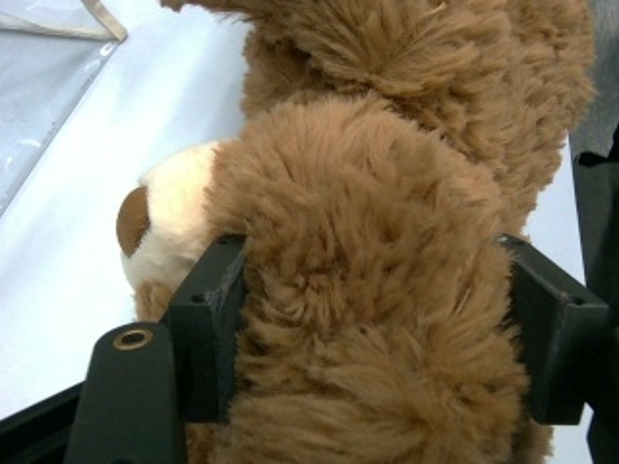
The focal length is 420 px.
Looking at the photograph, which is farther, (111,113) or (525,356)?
(111,113)

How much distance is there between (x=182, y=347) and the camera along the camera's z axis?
0.238 ft

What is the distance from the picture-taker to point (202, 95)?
27.3 cm

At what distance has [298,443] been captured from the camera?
0.075 metres

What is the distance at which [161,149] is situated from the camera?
25.3 cm

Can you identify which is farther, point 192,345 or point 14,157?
point 14,157

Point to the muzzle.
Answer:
(157,217)

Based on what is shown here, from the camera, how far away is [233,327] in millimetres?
82

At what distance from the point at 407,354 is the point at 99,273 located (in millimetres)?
184

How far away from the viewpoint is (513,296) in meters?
0.084

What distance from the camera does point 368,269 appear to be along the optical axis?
0.083 meters

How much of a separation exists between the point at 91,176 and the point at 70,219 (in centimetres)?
2.9

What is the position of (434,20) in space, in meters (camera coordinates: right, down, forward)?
(0.034, -0.057, 0.111)

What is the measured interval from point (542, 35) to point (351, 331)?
0.422 feet

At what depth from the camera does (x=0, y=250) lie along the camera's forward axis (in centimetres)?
22.8

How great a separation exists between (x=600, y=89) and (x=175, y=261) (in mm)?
1315

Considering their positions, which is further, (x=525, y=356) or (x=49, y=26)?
(x=49, y=26)

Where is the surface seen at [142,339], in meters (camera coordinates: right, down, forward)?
(-0.027, 0.017, 0.069)
